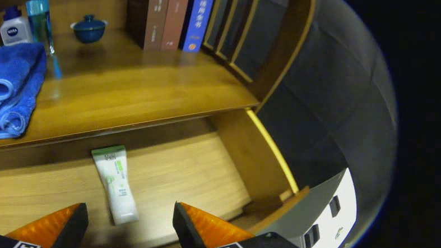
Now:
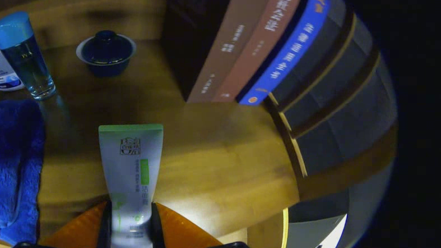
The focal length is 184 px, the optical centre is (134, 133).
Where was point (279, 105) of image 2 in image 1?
[214, 48]
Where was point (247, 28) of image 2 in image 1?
out of view
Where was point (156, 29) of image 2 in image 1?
[122, 20]
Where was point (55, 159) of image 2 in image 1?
[53, 78]
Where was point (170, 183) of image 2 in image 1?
[135, 82]
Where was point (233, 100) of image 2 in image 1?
[177, 48]
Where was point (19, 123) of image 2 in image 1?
[36, 49]
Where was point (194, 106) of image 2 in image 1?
[149, 53]
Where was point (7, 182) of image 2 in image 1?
[24, 66]
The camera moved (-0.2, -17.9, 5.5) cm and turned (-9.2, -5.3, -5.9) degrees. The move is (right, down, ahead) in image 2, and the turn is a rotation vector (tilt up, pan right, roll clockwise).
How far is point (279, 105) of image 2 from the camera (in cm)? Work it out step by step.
Match in image 1: (214, 48)
Lens distortion: too large to triangulate
Depth by eye ≈ 20.7 cm
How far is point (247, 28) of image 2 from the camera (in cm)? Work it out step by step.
Match in image 1: out of view, so can't triangulate
Depth by eye ≈ 11.2 cm
